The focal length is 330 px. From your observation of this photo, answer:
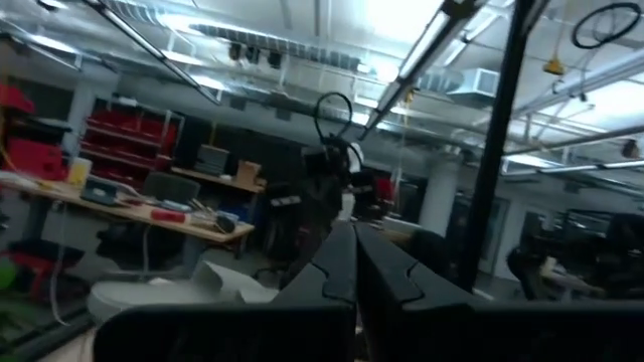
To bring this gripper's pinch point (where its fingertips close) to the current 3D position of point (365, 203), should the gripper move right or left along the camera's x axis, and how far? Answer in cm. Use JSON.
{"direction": "right", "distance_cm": 6.1}

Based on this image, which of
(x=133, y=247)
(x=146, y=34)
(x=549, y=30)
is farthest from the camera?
(x=146, y=34)

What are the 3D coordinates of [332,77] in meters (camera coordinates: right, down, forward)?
(0.114, -1.444, 4.434)

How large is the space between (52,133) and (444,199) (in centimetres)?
449.6

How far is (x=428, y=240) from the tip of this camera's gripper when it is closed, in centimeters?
218.1

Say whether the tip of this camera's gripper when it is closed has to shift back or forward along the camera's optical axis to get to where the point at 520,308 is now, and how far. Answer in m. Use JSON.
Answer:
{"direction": "back", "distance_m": 0.074}

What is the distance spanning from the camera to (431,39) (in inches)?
85.61

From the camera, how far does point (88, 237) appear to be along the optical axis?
2757 millimetres

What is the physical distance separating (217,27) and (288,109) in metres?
1.438

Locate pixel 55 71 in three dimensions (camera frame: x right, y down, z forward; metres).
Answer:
(-3.797, -1.587, 4.562)

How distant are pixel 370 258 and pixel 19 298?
10.192 feet

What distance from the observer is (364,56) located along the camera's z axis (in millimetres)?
3749

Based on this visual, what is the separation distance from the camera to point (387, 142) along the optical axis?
486.4 cm

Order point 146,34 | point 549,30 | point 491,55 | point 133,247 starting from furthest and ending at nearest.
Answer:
point 146,34 > point 491,55 > point 549,30 > point 133,247

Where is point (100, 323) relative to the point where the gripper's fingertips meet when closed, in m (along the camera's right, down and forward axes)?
(-0.261, 0.137, 0.252)

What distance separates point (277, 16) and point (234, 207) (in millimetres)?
2411

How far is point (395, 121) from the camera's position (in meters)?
4.858

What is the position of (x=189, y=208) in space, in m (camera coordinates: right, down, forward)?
(-1.015, 0.187, 2.454)

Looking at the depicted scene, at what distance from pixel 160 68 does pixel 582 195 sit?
20.441ft

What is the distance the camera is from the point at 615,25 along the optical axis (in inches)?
95.75

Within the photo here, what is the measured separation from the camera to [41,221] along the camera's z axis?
2461 millimetres

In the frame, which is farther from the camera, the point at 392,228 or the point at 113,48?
the point at 113,48

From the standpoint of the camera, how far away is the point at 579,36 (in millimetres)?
2612

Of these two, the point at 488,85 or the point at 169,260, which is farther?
the point at 488,85

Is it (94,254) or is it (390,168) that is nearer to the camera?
(94,254)

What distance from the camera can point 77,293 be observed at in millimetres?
2426

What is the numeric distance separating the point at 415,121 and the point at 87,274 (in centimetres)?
428.1
